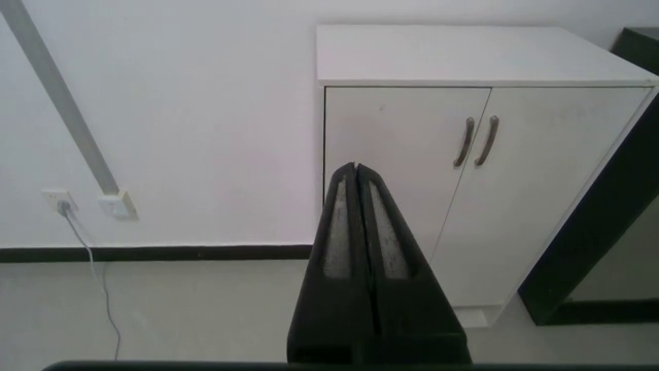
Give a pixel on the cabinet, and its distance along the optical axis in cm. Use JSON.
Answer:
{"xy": [484, 176], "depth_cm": 66.3}

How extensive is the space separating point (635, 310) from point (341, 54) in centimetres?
130.3

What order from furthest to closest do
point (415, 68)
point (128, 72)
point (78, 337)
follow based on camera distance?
point (78, 337) > point (128, 72) > point (415, 68)

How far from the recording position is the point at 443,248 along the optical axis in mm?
813

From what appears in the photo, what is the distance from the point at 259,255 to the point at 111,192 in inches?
20.69

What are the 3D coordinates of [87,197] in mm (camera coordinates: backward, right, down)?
(-1059, -766, 24)

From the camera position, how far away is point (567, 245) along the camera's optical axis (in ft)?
3.108

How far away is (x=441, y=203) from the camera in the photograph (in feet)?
2.306

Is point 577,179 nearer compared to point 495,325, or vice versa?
point 577,179

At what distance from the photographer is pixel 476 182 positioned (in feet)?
2.206

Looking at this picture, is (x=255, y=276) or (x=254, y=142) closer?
(x=254, y=142)

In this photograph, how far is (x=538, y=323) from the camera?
1.088 meters

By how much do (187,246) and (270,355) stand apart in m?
0.487

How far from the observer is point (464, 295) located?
97.2 centimetres

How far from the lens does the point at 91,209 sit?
1.094 m

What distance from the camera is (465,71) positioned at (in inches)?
21.36

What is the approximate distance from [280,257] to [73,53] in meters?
0.859

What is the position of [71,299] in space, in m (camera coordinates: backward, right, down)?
(-1.151, -0.887, 0.377)
